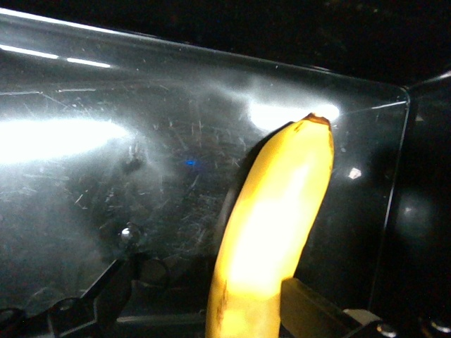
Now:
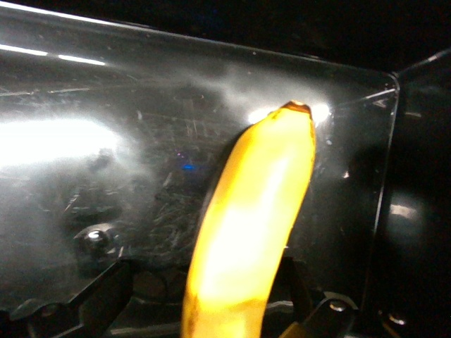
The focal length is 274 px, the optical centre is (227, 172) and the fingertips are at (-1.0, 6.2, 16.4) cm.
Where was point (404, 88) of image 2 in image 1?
[414, 101]
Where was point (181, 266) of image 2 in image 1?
[205, 261]
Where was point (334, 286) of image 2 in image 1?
[343, 285]
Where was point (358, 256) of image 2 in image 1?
[368, 255]
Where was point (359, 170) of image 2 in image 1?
[370, 174]
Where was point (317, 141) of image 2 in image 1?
[334, 150]
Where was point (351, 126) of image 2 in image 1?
[363, 134]
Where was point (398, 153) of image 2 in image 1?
[408, 160]
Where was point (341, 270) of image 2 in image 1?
[351, 269]
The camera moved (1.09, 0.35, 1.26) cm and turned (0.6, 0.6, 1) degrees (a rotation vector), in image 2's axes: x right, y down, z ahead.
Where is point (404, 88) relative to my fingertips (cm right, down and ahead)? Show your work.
In image 1: (414, 101)
Lens distortion: small
With the camera's turn undone = (414, 101) rotated by (-0.6, -0.6, -1) degrees = (408, 101)
Shift in y = 101 - 88 = 13 px
Pixels from centre = 101 - 172 = -71 px
Depth = (focal length * move down - pixels from centre * move ahead) / shift = (274 * 0.35 - (-71) * 1.26) / 13 = (95.9 - (-89.46)) / 13 = 185.36 / 13 = 14.3 cm
Right of the camera = (x - centre x) * depth / focal length = (404 - 227) * 14.3 / 274 = 9.2 cm
Down from the camera = (y - centre y) * depth / focal length = (88 - 172) * 14.3 / 274 = -4.4 cm
From the fingertips = (right, down, depth) - fingertips = (9.2, -4.4, 14.3) - (-1.0, 6.2, 16.4) = (10.2, -10.6, -2.1) cm
Would closing now pinch that exact spot? no
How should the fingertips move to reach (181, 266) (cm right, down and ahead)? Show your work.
In image 1: (205, 261)
Lens distortion: small
With the camera's turn undone = (205, 261) rotated by (-0.6, -0.6, -1) degrees = (204, 265)
Shift in x = 204 - 181 = 23 px
Pixels from centre = 204 - 227 = -23 px
Depth = (focal length * move right - pixels from centre * move ahead) / shift = (274 * 1.09 - (-23) * 1.26) / 23 = (298.66 - (-28.98)) / 23 = 327.64 / 23 = 14.2 cm
Right of the camera = (x - centre x) * depth / focal length = (181 - 227) * 14.2 / 274 = -2.4 cm
Down from the camera = (y - centre y) * depth / focal length = (266 - 172) * 14.2 / 274 = 4.9 cm
From the fingertips = (right, down, depth) - fingertips = (-2.4, 4.9, 14.2) - (-1.0, 6.2, 16.4) = (-1.4, -1.3, -2.2) cm
Would closing now pinch that exact spot? maybe
